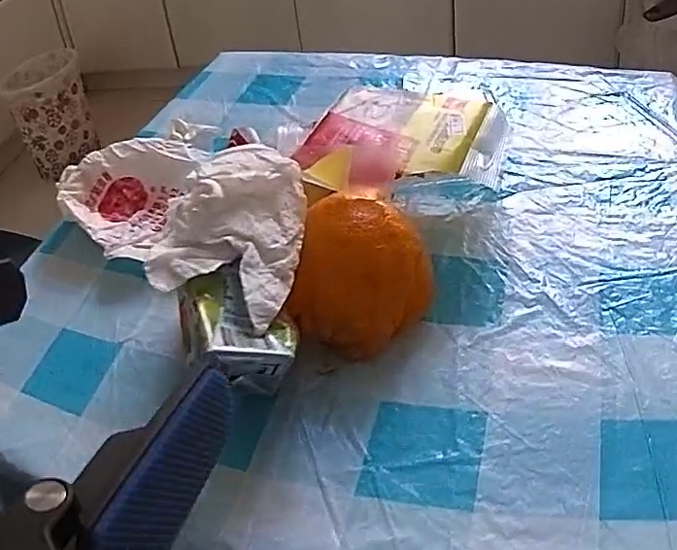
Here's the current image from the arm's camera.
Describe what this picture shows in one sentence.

An orange fruit, crumpled white tissue, a small carton and some plastic packaging sit on a table with a checked plastic cover, with a gripper reaching in from the lower left.

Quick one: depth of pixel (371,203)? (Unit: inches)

14.1 inches

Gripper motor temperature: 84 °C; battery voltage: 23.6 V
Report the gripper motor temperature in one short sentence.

The gripper motor temperature is 84 °C.

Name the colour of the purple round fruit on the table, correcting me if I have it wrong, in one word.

Orange

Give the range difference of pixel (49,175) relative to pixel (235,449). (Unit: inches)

40.1 inches

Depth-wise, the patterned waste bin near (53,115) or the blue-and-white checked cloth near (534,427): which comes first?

the blue-and-white checked cloth

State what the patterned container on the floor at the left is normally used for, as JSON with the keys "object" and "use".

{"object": "waste bin", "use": "holding rubbish"}

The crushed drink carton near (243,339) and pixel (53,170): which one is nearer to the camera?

the crushed drink carton near (243,339)

